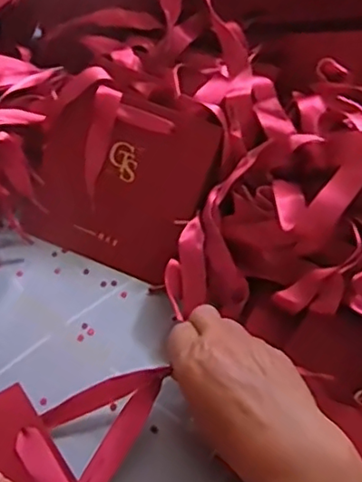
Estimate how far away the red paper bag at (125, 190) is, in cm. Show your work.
Opposite edges: (153, 103), (91, 260)
Physical size ≈ 14.0 cm
Size in pixels = √((153 - 91)² + (260 - 103)²) = 169 px
Focal length ≈ 600 px
Depth = focal length × physical size / size in pixels = 600 × 14.0 / 169 = 49.7 cm
